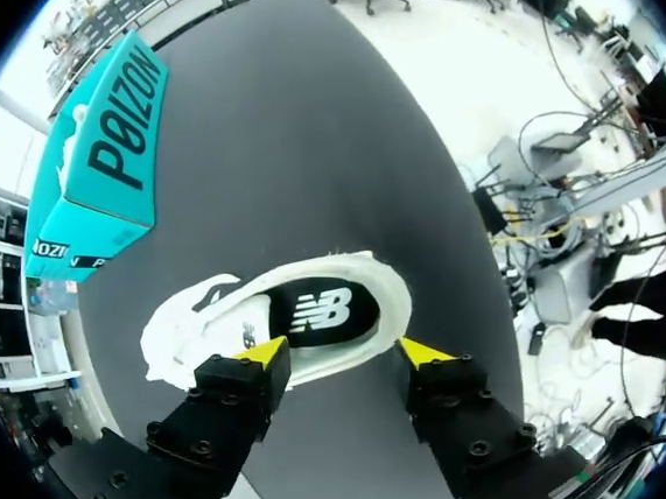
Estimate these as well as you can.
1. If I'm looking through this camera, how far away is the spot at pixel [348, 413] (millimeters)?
It's about 220 millimeters away.
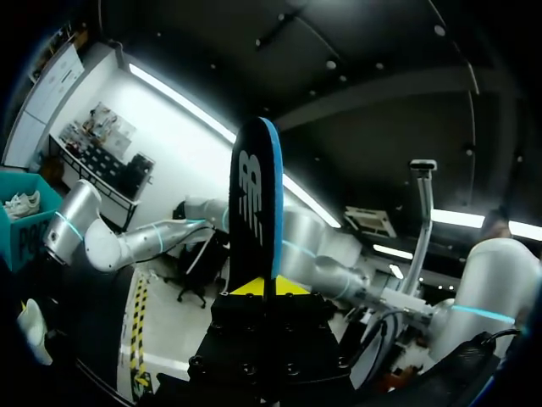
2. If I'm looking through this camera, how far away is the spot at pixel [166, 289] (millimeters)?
It's about 1859 millimeters away.
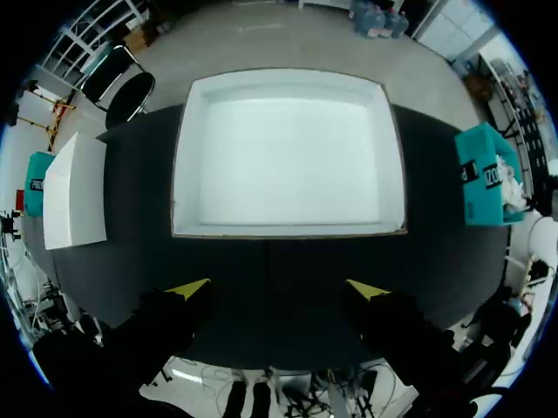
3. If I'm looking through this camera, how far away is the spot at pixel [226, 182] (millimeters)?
It's about 350 millimeters away.
